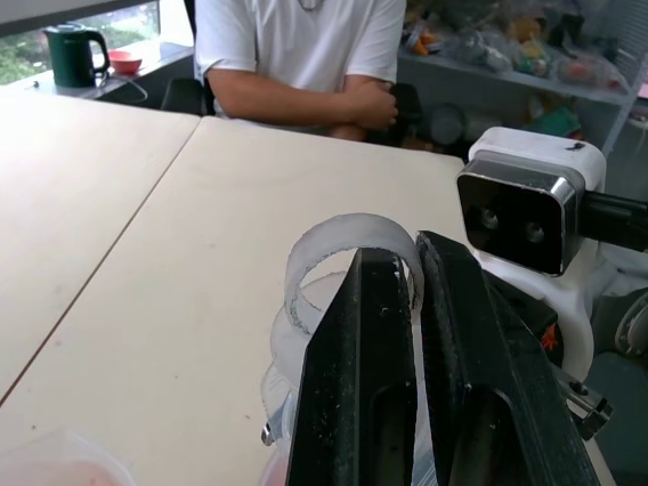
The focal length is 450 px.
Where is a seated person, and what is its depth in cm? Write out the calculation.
Location: (304, 34)
Endpoints: (195, 36), (399, 39)
Apparent size = sqrt((399 - 195)^2 + (39 - 36)^2) = 204 px
Real size: about 39.0 cm
Distance from the camera = focal length * real size / apparent size = 450 * 39.0 / 204 = 86.0 cm
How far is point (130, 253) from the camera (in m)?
0.383
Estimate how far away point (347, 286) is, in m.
0.078
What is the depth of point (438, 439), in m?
0.068
